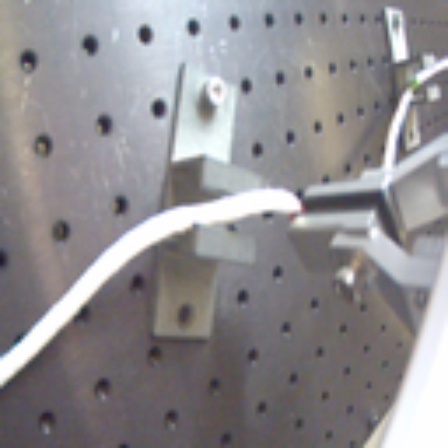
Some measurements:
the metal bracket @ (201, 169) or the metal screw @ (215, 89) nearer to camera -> the metal bracket
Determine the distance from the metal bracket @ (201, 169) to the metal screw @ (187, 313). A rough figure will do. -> 2 in
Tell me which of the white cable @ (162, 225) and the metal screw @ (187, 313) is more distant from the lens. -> the metal screw
